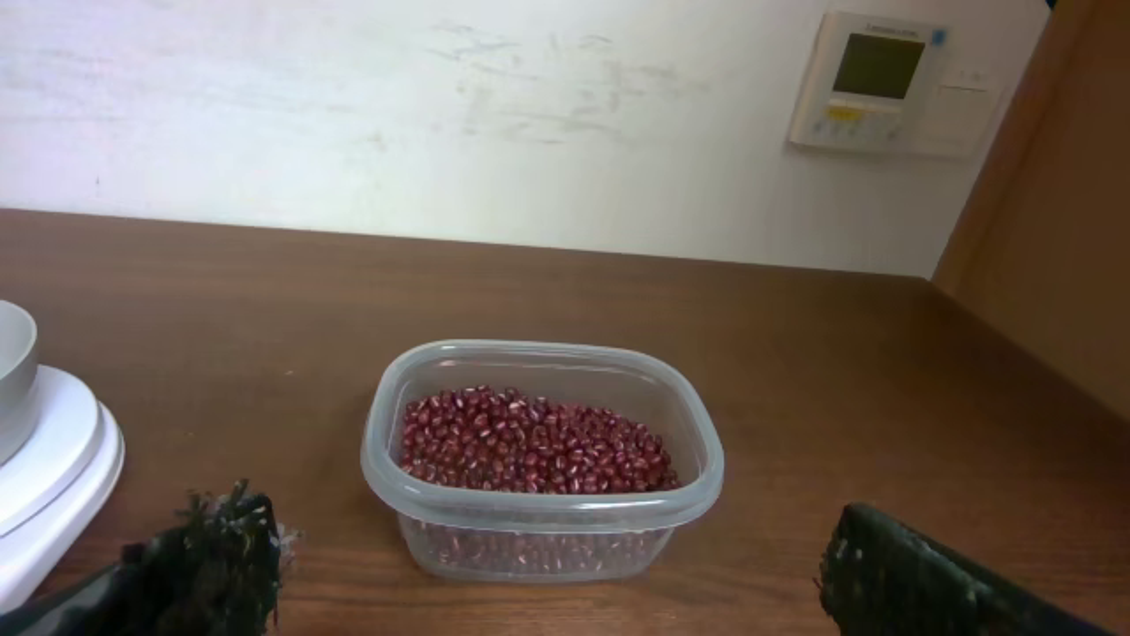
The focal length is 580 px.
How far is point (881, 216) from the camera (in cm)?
64.7
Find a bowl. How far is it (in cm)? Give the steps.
Pixel: (516, 537)
Endpoints: (362, 461), (723, 461)
Span in pixels = 723 − 362 = 361 px
Real span ≈ 15.4 cm
Distance from the camera = focal length × real span / span in pixels = 580 × 15.4 / 361 = 24.7 cm
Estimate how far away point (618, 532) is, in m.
0.229
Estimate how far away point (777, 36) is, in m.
0.543
